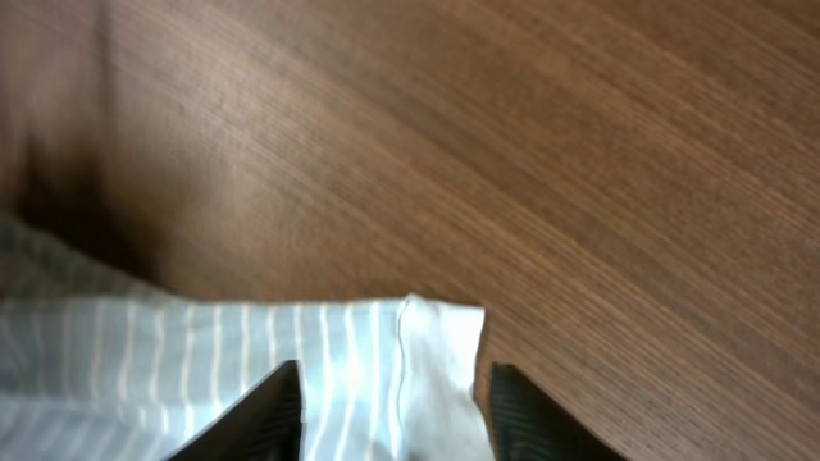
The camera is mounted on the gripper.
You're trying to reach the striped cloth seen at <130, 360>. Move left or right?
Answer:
Left
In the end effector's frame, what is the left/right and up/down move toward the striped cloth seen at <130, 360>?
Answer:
Left: 4.5 inches; down: 1.9 inches
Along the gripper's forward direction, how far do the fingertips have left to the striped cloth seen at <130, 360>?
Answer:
2.3 inches
